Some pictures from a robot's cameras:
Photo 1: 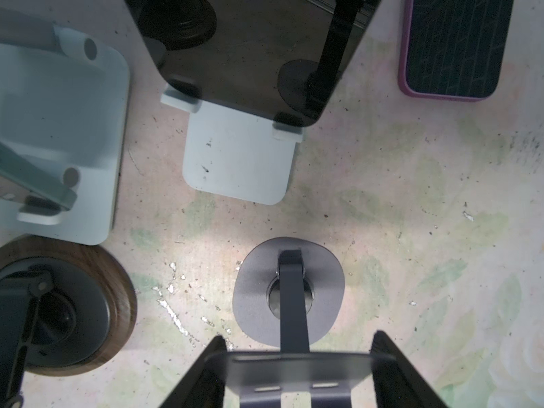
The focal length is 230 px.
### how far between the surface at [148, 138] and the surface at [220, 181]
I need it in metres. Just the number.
0.052

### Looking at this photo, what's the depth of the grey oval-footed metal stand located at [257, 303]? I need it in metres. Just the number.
0.166

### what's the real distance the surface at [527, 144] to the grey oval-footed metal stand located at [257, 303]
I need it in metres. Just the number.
0.237

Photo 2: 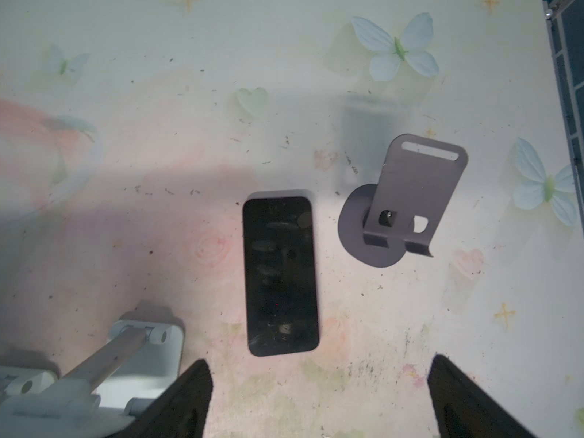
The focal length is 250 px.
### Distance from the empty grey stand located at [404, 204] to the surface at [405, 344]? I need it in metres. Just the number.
0.147

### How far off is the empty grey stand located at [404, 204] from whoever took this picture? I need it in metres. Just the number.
0.191

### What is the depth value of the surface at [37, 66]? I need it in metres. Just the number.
0.292

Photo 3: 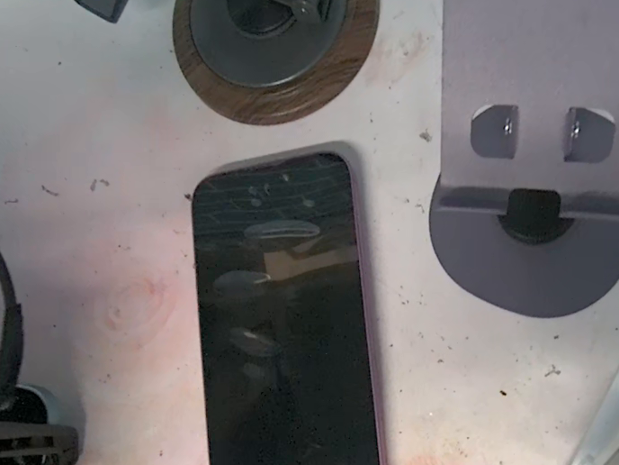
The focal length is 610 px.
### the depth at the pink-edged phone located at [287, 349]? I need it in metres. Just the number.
0.246

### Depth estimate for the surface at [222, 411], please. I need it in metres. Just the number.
0.248

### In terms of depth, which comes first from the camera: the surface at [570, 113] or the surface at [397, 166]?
surface at [570, 113]

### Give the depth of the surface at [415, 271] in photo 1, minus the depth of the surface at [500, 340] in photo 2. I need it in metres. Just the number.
-0.074

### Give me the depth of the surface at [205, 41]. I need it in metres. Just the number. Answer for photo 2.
0.298

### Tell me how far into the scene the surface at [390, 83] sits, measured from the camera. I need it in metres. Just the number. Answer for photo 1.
0.154

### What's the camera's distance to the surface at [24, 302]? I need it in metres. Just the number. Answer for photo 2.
0.255

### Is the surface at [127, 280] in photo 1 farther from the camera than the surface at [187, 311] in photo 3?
no

